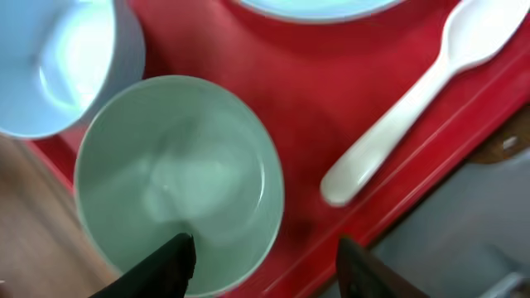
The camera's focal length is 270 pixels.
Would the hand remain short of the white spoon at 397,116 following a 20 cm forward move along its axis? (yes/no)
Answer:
no
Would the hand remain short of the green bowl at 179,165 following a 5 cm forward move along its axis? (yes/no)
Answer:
yes
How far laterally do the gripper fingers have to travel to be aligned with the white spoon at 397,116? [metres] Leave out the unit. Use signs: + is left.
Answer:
-0.079
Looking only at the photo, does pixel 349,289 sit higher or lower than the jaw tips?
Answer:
lower
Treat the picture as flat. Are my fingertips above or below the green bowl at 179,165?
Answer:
below
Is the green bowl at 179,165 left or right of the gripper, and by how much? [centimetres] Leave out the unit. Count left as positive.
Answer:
5.8
